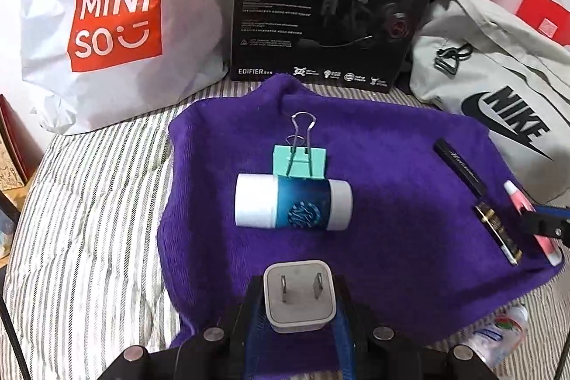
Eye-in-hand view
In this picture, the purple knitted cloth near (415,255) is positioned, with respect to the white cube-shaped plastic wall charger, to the right.
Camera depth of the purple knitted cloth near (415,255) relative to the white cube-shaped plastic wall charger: farther.
